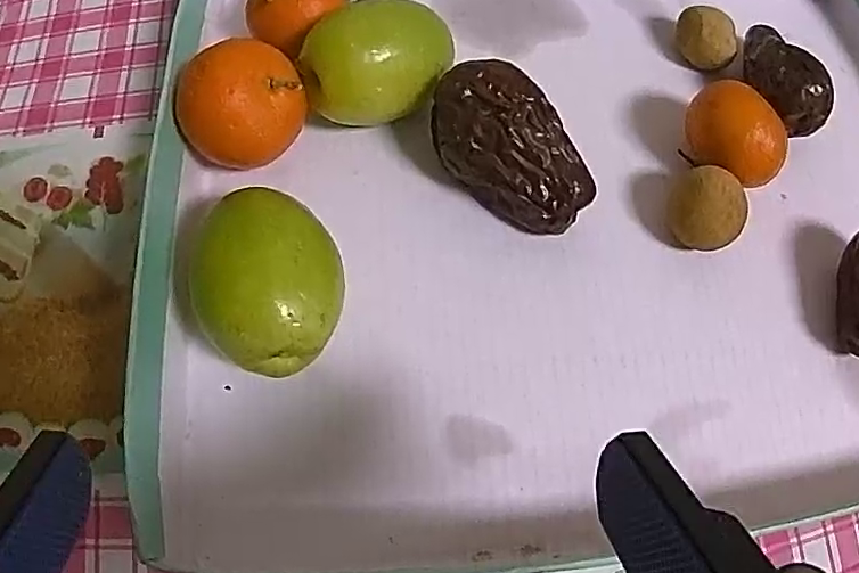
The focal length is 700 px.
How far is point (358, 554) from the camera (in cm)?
15.8
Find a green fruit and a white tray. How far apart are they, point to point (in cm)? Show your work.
Green fruit: at (262, 261), depth ~ 16.1 cm
White tray: at (477, 374), depth ~ 17.9 cm
Gap across the image ~ 6.2 cm
Depth gap = 17.9 - 16.1 = 1.8 cm
Straight-line distance = sqrt(gap across the image**2 + depth gap**2) = sqrt(6.2**2 + 1.8**2) = 6.5 cm
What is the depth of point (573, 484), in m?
0.164
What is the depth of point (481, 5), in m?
0.248
